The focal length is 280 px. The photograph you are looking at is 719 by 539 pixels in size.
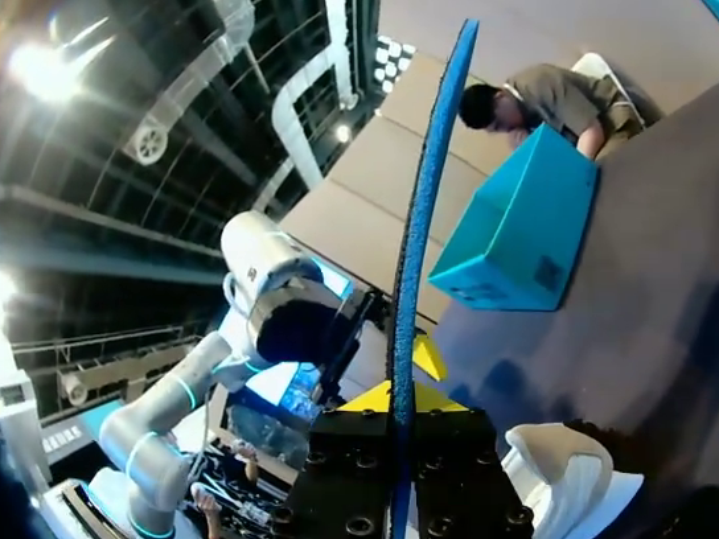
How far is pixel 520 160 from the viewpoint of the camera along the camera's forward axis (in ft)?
1.584

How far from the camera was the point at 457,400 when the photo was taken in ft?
1.523

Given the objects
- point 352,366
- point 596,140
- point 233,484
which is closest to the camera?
point 596,140

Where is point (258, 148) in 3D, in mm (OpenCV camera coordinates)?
(-1999, -2286, 4737)

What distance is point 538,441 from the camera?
11.7 centimetres

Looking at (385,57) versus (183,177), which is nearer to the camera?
(183,177)

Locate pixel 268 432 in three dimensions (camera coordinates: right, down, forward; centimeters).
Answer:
(-90.1, 148.4, 217.8)

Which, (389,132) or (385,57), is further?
(385,57)

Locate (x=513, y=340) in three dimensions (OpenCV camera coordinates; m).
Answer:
(0.253, 0.118, 0.400)

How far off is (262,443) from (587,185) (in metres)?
2.901

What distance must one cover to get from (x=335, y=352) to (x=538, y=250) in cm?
30.3

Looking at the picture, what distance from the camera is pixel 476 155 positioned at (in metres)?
2.227

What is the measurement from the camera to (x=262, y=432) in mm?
2181

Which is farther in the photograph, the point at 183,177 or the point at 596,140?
the point at 183,177

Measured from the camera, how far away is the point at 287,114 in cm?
436.1

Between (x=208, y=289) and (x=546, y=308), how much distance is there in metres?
6.578

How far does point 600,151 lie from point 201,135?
466.0cm

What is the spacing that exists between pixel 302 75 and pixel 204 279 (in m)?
4.304

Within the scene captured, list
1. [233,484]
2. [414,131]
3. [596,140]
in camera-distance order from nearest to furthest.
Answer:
[596,140] < [233,484] < [414,131]

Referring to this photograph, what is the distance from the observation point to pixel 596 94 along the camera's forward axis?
0.626 m

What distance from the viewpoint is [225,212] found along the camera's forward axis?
200.06 inches

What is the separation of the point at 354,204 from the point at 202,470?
2.128 meters

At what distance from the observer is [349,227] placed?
2.148 meters
